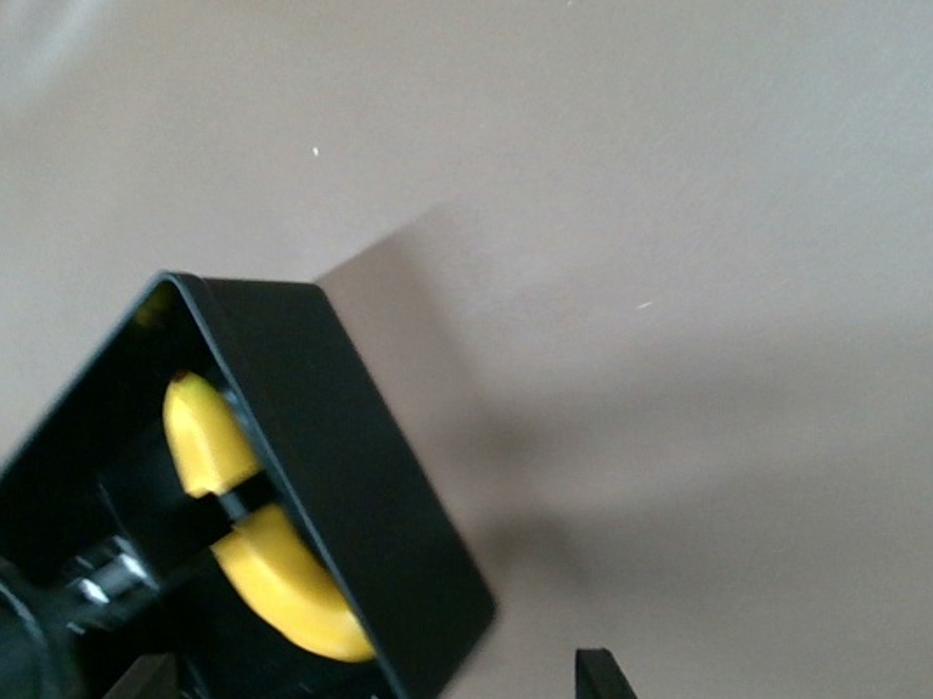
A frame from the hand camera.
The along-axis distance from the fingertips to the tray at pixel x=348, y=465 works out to 6 in.
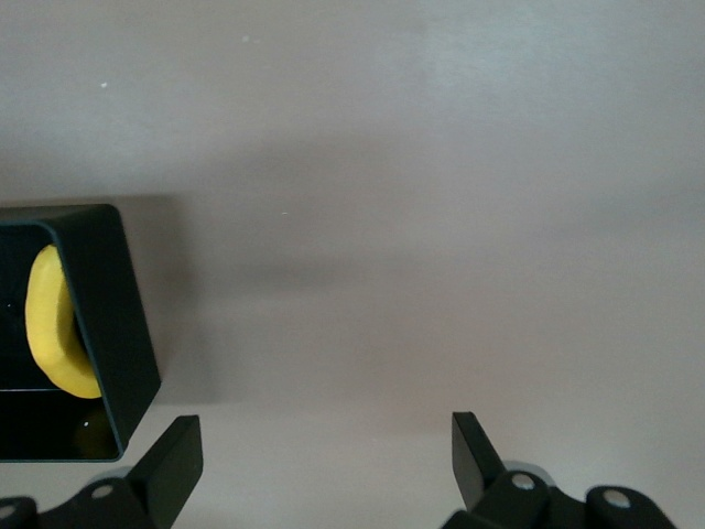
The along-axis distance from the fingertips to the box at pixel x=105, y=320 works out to 9 in.
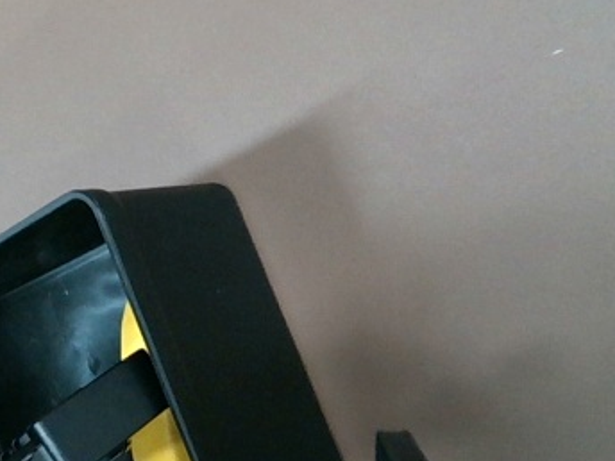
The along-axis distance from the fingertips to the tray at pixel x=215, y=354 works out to 5 in.
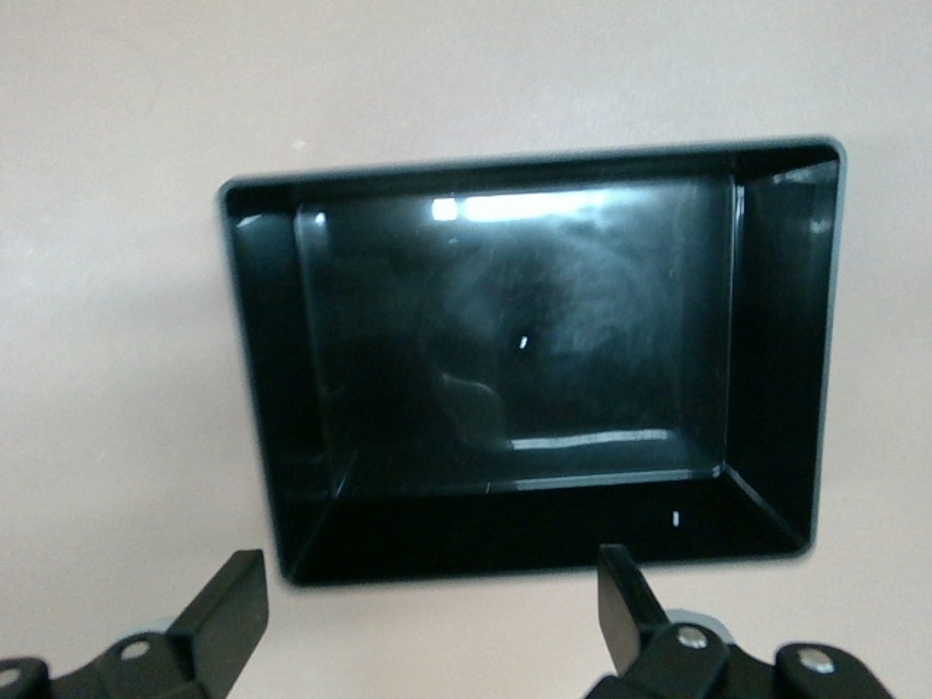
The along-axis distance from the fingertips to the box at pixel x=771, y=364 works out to 8 in.
